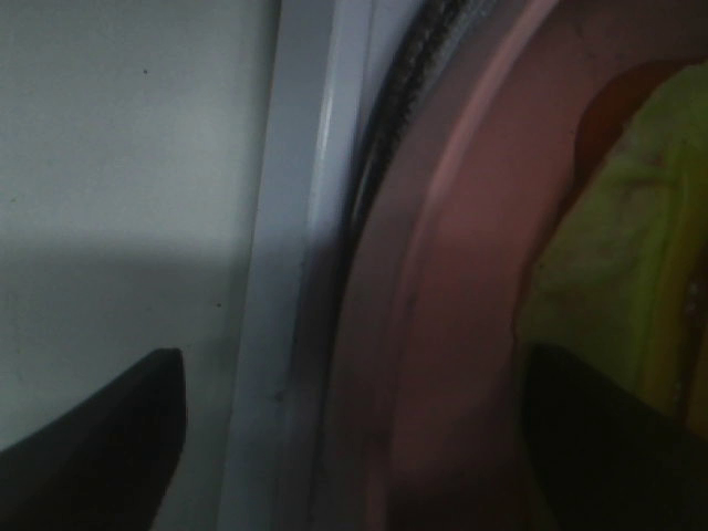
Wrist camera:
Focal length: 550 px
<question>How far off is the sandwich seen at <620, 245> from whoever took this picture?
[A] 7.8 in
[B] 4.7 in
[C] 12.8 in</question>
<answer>B</answer>
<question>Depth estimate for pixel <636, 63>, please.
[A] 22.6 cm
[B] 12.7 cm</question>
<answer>B</answer>
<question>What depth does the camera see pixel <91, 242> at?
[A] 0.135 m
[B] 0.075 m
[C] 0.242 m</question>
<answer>A</answer>
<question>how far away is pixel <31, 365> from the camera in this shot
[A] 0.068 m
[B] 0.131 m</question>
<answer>B</answer>
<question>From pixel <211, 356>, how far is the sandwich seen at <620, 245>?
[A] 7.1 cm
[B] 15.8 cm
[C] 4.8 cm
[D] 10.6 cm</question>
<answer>D</answer>
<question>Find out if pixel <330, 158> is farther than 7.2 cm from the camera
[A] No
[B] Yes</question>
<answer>B</answer>
